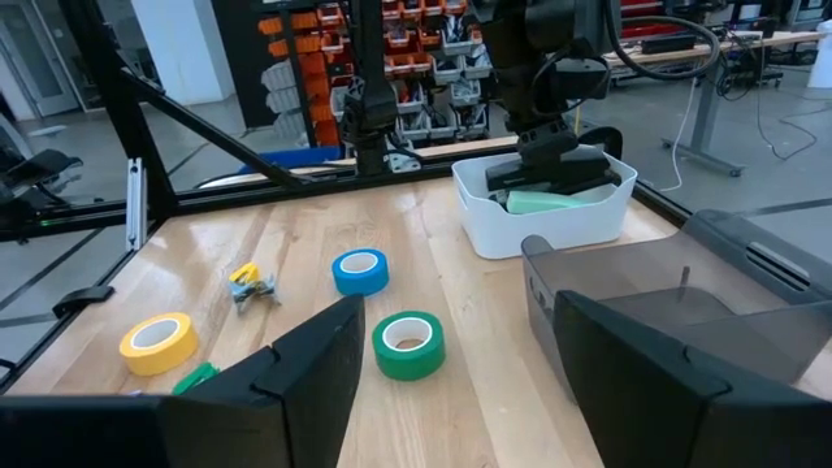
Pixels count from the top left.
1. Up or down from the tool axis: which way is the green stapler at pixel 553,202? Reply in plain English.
It's down in the gripper's frame.
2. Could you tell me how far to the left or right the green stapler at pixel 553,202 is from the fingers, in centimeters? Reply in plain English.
Best guess: 14.6cm to the right.
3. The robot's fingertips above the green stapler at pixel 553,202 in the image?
No.
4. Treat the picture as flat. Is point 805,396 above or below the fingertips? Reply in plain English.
Point 805,396 appears below the fingertips in the picture.
